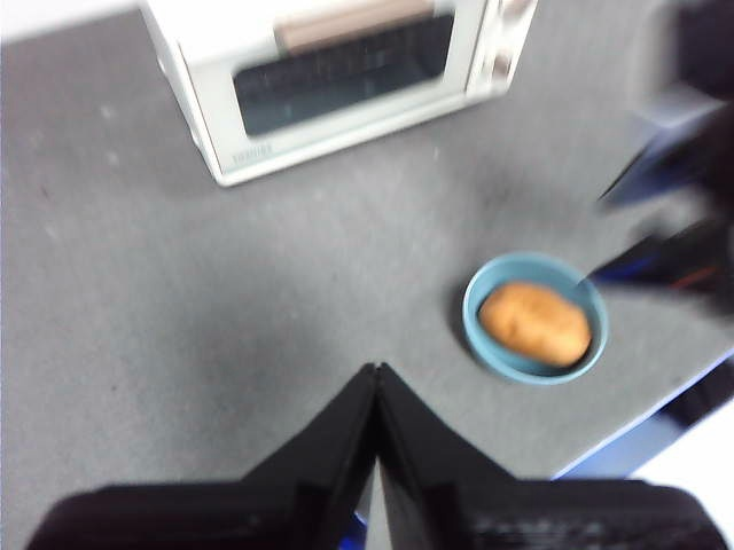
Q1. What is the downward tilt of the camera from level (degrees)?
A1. ~61°

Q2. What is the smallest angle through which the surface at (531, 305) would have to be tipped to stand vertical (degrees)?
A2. ~76°

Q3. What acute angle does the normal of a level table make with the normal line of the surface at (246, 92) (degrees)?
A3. ~89°

